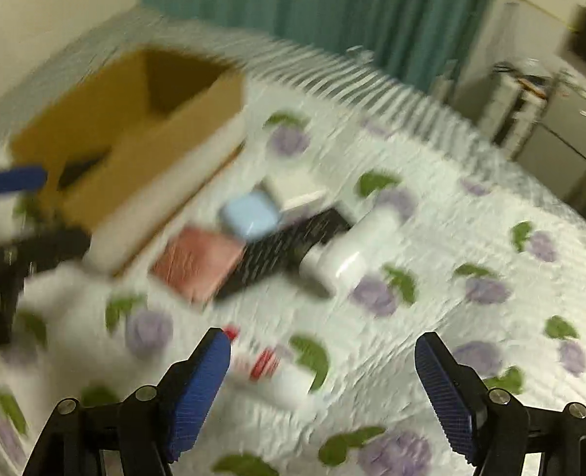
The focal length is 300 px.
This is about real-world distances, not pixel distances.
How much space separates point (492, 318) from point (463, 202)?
147 millimetres

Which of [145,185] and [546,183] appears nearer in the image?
[145,185]

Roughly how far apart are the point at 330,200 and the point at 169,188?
6.68 inches

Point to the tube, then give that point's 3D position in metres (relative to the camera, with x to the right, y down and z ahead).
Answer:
[274,377], at (-0.014, 0.095, 0.192)

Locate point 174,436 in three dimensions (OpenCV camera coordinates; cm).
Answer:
(-3.2, 5.0, 6.2)

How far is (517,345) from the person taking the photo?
0.19 m

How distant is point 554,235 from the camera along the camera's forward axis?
273mm

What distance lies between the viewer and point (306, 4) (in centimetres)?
140.1

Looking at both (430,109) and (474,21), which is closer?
(430,109)

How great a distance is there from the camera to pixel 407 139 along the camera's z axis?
0.33 metres

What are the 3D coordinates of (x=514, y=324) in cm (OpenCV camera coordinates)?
(19.7, 7.6, 20.8)

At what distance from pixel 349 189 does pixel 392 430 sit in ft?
0.81

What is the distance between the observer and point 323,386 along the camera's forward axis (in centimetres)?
21.6

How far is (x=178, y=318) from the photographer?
0.23m

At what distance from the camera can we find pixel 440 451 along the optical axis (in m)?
0.13

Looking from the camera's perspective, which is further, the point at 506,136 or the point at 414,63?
the point at 414,63

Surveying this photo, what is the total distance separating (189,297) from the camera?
0.771ft

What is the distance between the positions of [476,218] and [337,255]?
18.6cm
